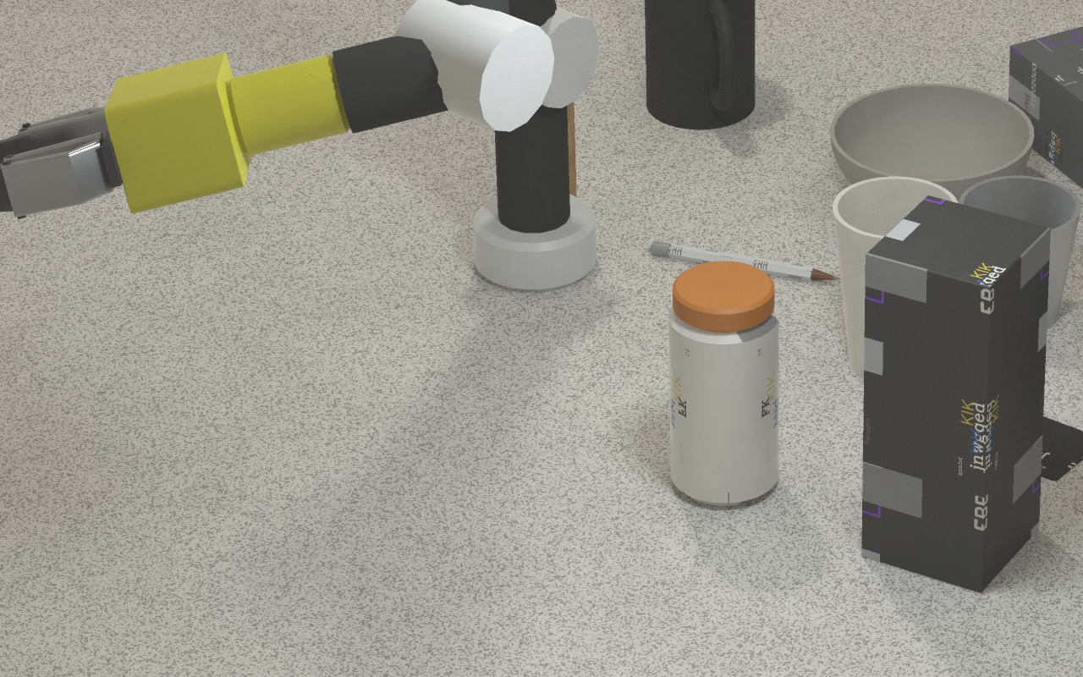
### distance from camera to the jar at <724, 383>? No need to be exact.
The picture puts the jar at <724, 383> at a depth of 2.4 meters.

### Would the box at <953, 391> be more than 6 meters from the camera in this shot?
no

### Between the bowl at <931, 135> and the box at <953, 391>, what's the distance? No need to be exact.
The box at <953, 391> lies at a distance from the bowl at <931, 135> of about 0.5 meters.

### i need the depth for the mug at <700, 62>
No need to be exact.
In camera coordinates, the mug at <700, 62> has a depth of 2.8 meters.

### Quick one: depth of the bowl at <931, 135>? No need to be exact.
From the lens, the bowl at <931, 135> is about 2.8 meters away.

